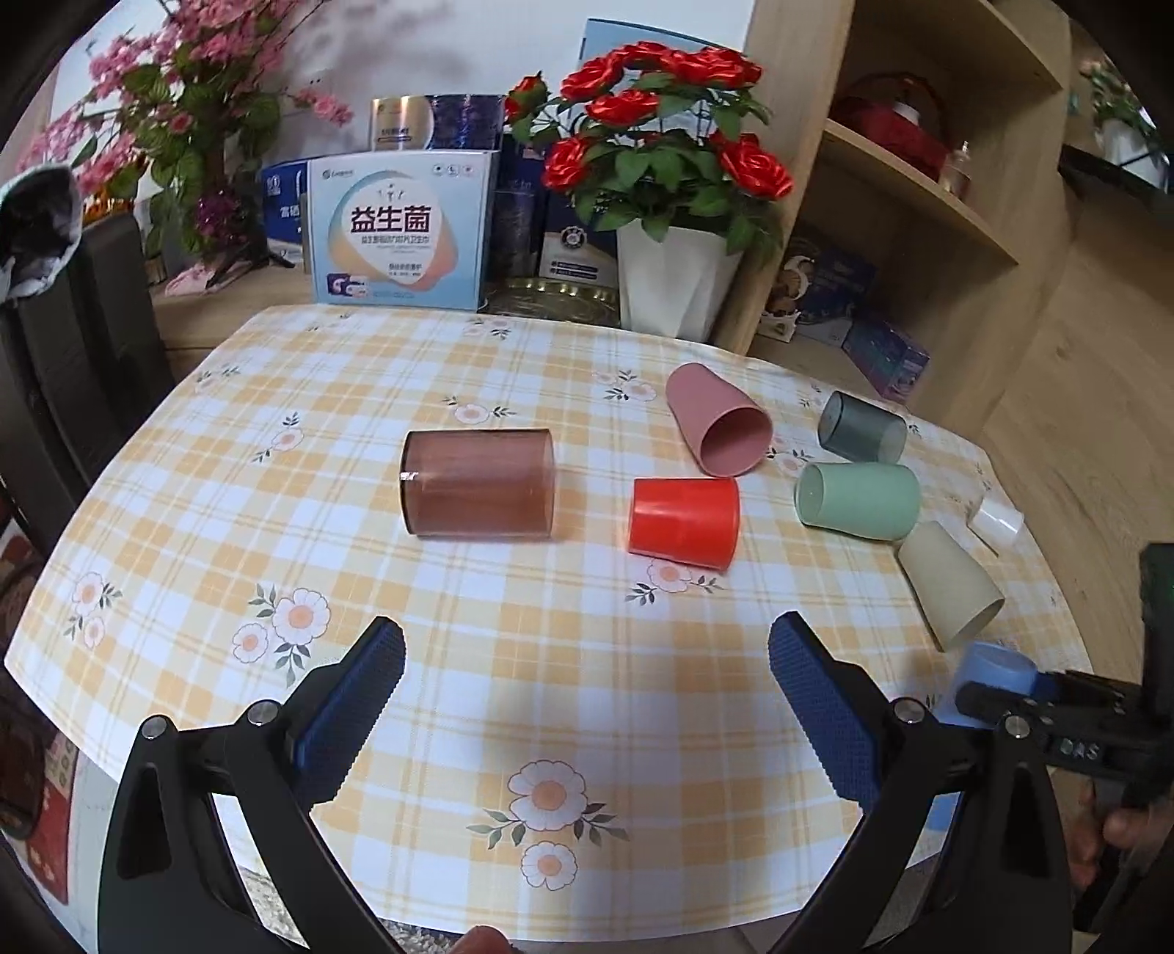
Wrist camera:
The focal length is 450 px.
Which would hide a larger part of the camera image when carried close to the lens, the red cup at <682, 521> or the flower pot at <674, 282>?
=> the flower pot
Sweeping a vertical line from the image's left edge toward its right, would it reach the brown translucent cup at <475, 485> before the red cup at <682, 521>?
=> yes
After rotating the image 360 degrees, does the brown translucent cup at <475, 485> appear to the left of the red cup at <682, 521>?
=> yes
